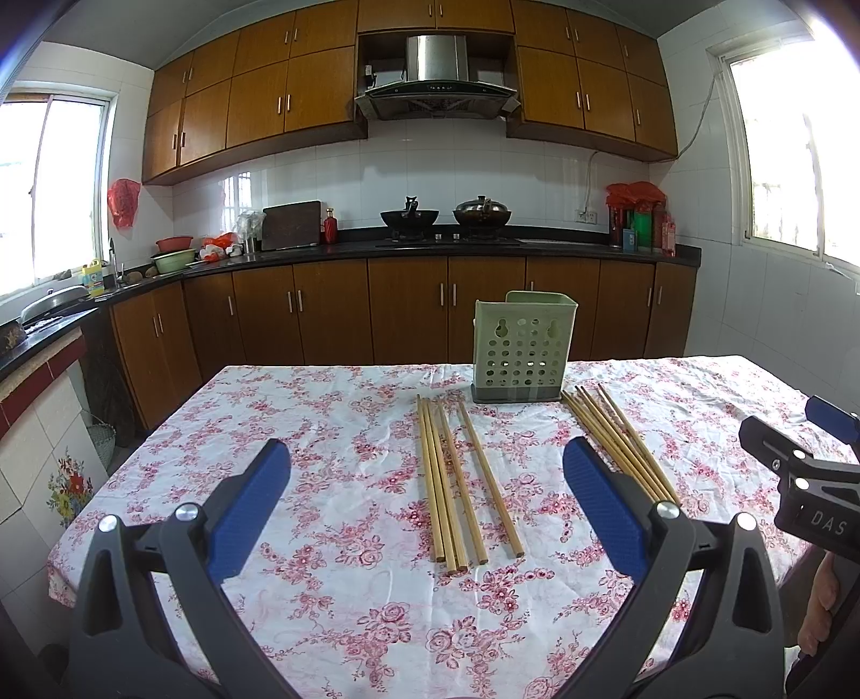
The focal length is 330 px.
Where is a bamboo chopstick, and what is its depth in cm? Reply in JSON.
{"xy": [479, 450], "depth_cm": 35.0}
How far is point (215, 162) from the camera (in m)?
1.607
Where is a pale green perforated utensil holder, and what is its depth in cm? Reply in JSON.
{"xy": [524, 336], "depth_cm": 41.6}
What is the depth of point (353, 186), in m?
1.904
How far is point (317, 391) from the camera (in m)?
0.488
